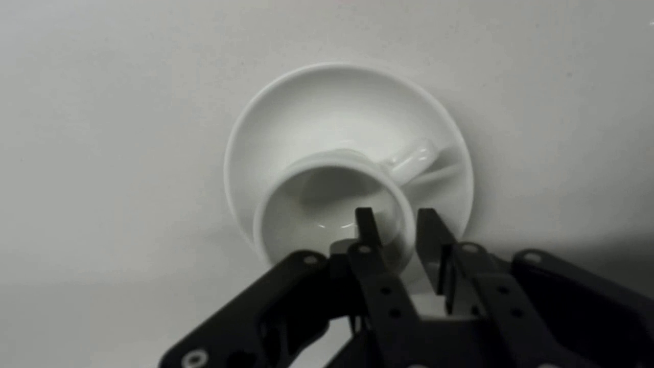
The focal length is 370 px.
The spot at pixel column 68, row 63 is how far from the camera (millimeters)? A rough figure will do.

203 mm

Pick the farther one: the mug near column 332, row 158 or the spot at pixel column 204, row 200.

the spot at pixel column 204, row 200

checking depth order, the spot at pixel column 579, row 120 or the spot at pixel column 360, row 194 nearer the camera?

the spot at pixel column 579, row 120

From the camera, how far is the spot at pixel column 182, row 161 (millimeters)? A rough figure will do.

212 mm

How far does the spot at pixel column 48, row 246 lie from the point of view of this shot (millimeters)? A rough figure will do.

260 mm

